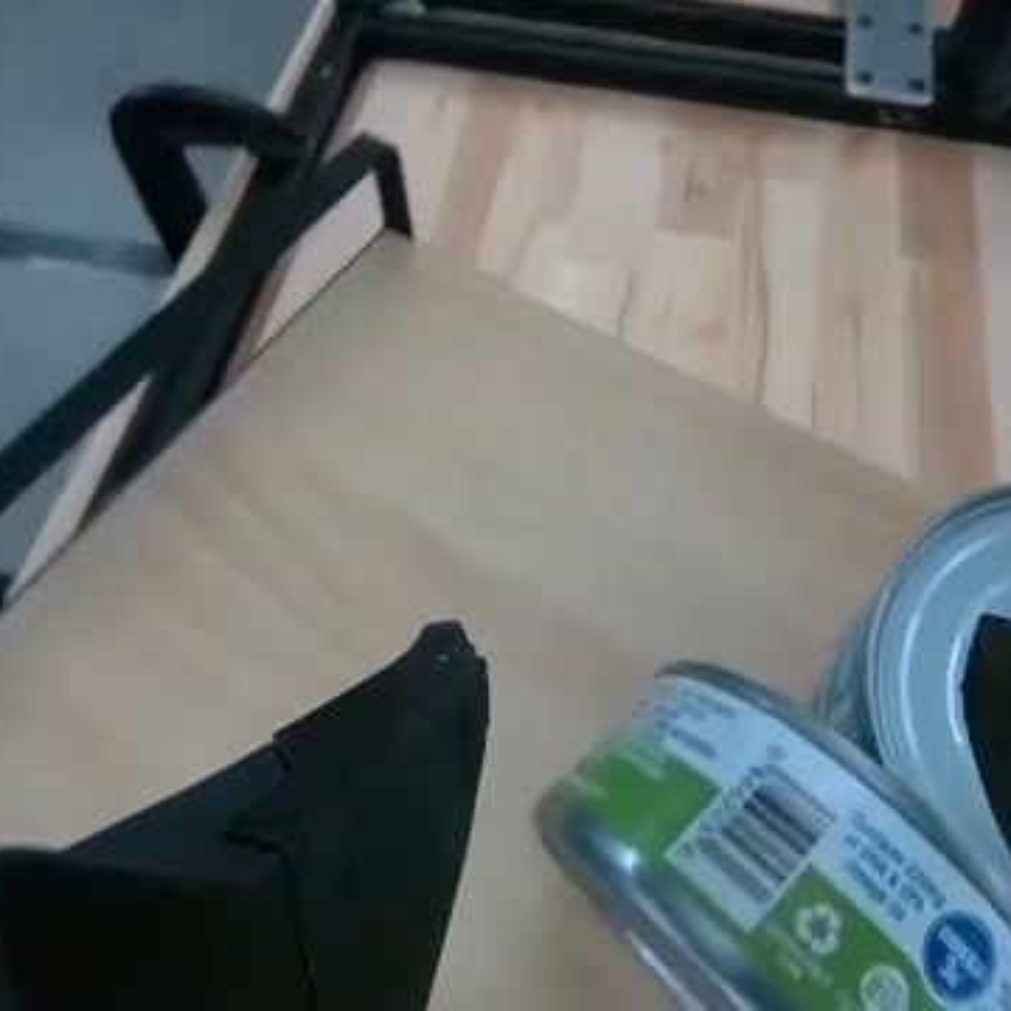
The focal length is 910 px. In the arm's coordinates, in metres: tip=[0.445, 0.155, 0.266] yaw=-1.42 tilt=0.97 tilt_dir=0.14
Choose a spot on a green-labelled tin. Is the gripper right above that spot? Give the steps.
Green-labelled tin: at (787, 855)
Spot straight below the gripper: (715, 725)
Gap right in the picture ≈ 0.008 m
Gap up in the picture ≈ -0.018 m
Picture right, in the arm's axes = (cos(yaw), sin(yaw)) = (cos(-1.42), sin(-1.42)) = (0.150, -0.989)
Picture up, in the arm's axes = (-sin(yaw), cos(yaw)) = (0.989, 0.150)
Move = gap right × picture right + gap up × picture up = 0.008 × (0.150, -0.989) + (-0.018) × (0.989, 0.150) = (-0.017, -0.011) m
Target = tip + move = (0.445, 0.155) + (-0.017, -0.011) = (0.428, 0.144) m
Length of the move = √((-0.017)² + (-0.011)²) = 0.02025 m
Lined up (within 0.02 m)? 0.02025 ≥ 0.02, so no
